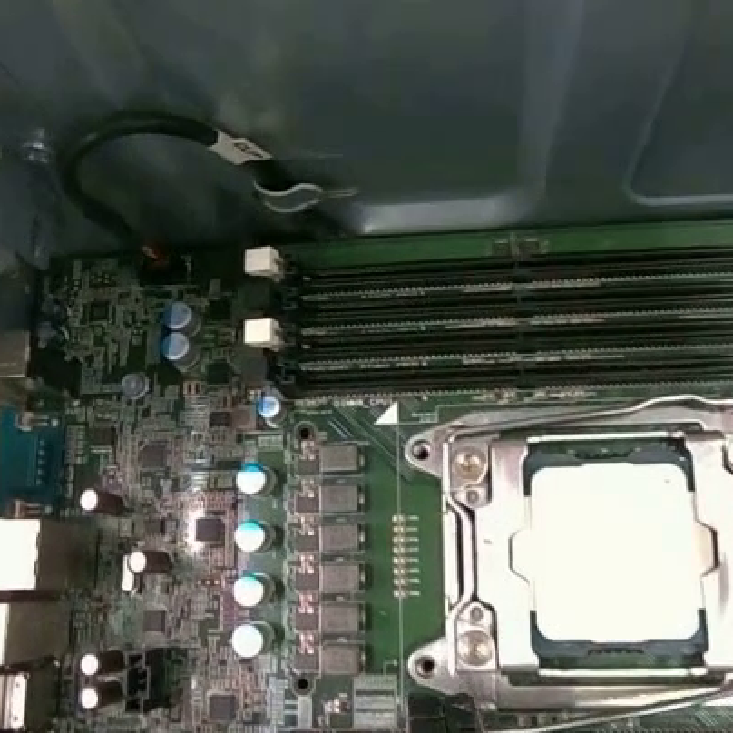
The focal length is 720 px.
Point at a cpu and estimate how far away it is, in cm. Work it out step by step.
Position in the image: (619, 541)
Edge pixels: (514, 553), (710, 553)
Span in the image = 710 - 514 = 196 px
Real span ≈ 4.8 cm
Depth = focal length · real span / span in the image = 720 · 4.8 / 196 = 17.6 cm
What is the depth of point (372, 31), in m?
0.135
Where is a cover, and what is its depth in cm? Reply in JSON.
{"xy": [478, 547], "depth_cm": 18.2}
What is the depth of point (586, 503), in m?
0.179
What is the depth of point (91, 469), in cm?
20.2
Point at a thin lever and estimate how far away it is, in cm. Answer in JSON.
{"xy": [641, 710], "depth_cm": 17.4}
